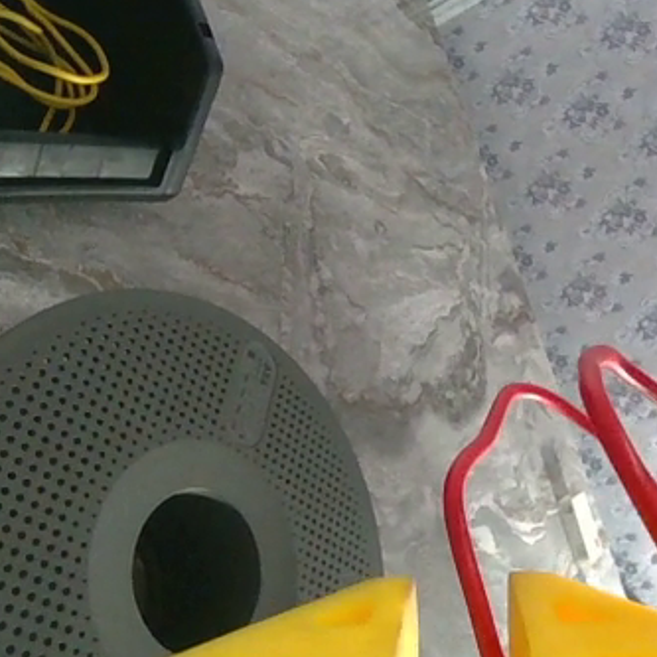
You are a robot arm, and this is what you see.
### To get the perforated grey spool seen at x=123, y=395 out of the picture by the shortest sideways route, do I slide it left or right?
left

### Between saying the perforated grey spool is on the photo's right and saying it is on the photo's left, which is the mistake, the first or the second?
the first

